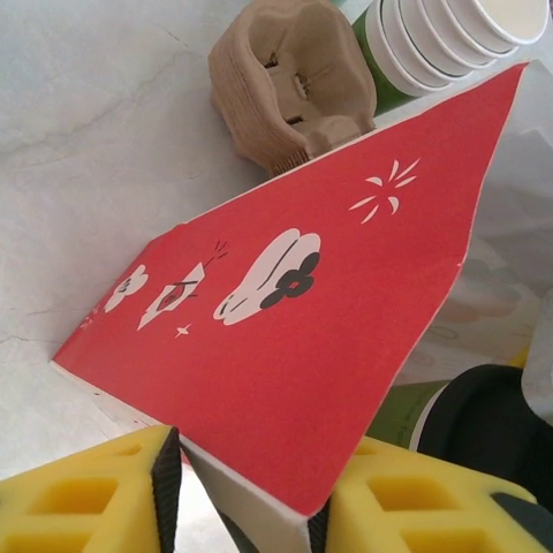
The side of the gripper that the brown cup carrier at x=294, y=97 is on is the right.
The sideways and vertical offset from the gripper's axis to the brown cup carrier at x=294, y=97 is 0.04 metres to the right and 0.04 metres up.
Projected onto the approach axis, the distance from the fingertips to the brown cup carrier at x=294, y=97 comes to 0.31 metres.
